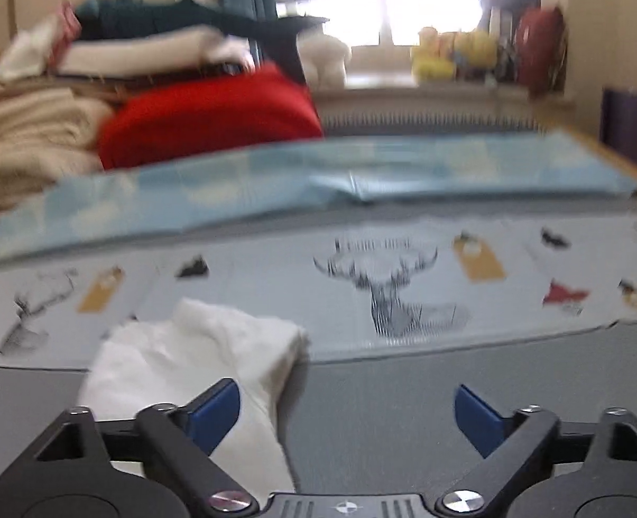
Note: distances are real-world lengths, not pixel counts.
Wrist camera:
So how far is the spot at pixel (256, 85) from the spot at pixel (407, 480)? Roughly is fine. 0.91m.
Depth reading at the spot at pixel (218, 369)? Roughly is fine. 0.37m.
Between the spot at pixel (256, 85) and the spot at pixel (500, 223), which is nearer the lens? The spot at pixel (500, 223).
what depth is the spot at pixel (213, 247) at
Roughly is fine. 0.69m.
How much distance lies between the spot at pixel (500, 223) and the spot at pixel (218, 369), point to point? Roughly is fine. 0.55m.
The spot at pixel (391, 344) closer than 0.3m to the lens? No.
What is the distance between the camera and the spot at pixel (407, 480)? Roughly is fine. 0.29m.
